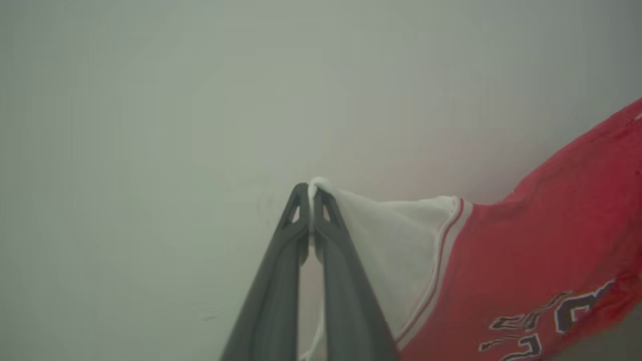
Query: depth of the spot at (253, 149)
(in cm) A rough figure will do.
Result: 26
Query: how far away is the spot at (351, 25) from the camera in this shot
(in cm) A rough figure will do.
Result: 26
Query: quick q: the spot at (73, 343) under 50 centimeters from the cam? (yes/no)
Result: yes
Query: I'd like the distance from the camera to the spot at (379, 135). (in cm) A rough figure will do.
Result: 28
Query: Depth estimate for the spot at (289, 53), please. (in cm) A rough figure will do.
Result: 26
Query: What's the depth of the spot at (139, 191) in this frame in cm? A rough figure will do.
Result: 25
